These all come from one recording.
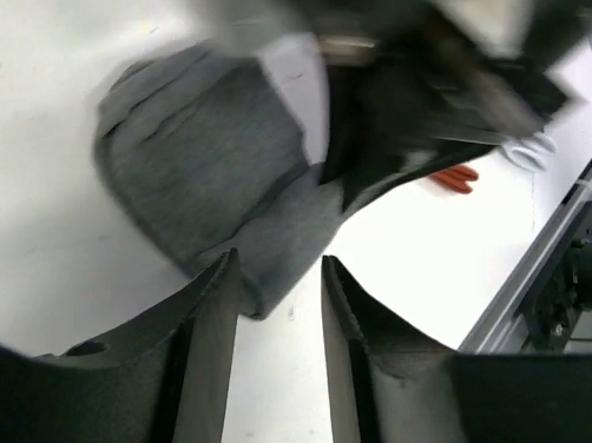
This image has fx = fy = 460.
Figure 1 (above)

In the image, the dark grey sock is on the left.
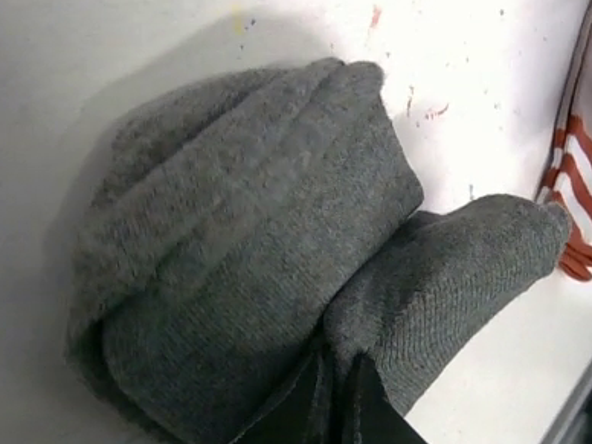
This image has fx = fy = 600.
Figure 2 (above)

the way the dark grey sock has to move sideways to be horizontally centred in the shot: left.
